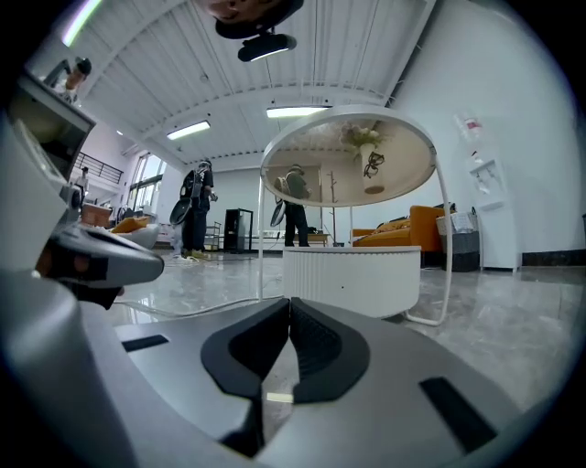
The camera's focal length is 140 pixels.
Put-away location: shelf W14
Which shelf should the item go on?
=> Shelf W14
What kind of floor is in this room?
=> Shiny grey tiled floor
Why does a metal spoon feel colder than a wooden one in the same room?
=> Metal conducts heat away from your hand faster than wood does.
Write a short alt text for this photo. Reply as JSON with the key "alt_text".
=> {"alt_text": "Wide-angle view past a gripper towards a round glass-topped table in a bright room with people standing in the background"}
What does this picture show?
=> A fisheye view from a gripper shows a round table with a see-through top holding a vase of flowers, with people and orange seating further back in a large white room.
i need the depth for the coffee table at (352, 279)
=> around 0.24 meters
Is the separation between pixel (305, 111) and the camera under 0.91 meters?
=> no
